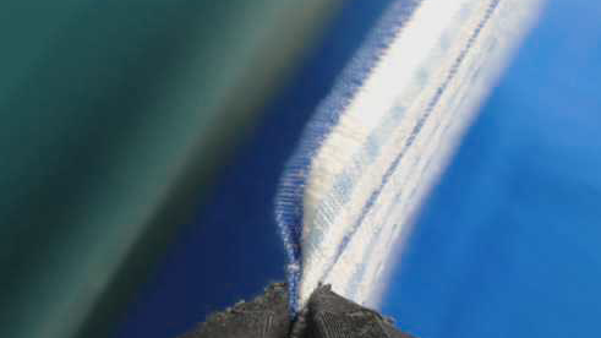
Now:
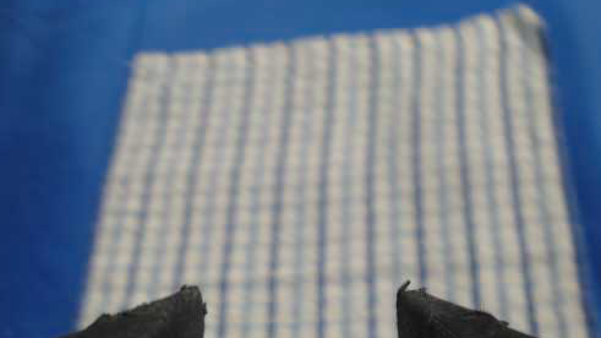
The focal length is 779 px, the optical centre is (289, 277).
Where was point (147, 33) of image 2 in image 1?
out of view
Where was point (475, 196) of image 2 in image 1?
out of view
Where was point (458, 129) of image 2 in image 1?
out of view
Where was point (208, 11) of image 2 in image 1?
out of view
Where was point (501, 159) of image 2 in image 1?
out of view
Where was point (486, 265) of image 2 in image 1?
out of view
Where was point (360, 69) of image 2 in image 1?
out of view
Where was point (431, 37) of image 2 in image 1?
out of view
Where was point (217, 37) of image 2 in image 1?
out of view
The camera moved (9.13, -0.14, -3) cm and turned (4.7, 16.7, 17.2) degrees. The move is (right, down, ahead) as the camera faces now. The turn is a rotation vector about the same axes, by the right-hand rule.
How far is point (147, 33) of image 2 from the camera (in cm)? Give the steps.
Match in image 1: out of view, so can't triangulate
Depth: about 56.2 cm
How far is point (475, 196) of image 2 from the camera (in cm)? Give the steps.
Match in image 1: out of view, so can't triangulate
Depth: about 43.9 cm
